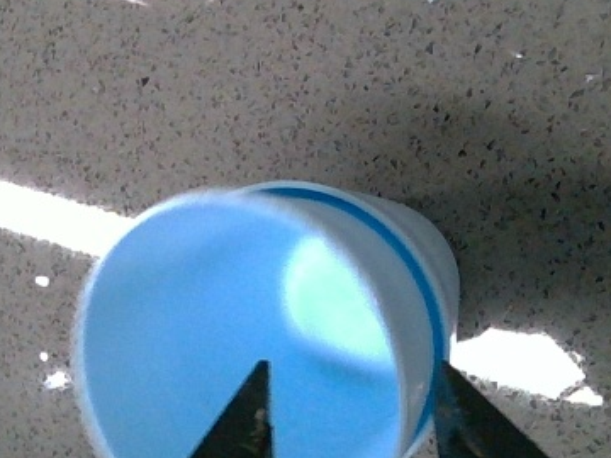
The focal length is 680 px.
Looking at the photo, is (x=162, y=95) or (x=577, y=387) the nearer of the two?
(x=577, y=387)

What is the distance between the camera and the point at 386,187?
0.237 m

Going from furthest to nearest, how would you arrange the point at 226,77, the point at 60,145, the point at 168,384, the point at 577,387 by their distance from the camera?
the point at 60,145, the point at 226,77, the point at 577,387, the point at 168,384

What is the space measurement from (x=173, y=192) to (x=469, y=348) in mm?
128

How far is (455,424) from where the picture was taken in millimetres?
87

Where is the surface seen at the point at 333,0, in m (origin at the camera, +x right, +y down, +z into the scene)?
(0.010, -0.081, 0.240)

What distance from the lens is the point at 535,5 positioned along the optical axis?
21.4cm

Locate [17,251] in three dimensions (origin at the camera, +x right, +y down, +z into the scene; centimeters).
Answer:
(-13.2, 1.0, 30.4)

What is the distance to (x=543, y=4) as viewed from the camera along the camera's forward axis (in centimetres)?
21.3

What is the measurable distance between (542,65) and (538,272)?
6.5 cm

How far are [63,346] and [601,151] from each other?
9.03 inches

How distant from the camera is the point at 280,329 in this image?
22.0cm

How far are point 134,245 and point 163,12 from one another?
14.9 cm

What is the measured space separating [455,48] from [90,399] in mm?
157

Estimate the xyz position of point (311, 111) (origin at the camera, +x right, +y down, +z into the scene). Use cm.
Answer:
(0.2, -4.3, 24.6)

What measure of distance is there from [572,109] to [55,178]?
0.690ft

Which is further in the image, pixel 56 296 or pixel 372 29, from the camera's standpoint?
pixel 56 296

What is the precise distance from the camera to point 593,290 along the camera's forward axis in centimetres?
21.2

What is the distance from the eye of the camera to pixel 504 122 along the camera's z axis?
220 mm

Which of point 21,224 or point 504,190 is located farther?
point 21,224

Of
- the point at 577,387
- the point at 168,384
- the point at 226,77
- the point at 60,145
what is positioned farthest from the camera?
the point at 60,145

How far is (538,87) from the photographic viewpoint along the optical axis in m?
0.215

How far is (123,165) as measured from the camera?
279 millimetres
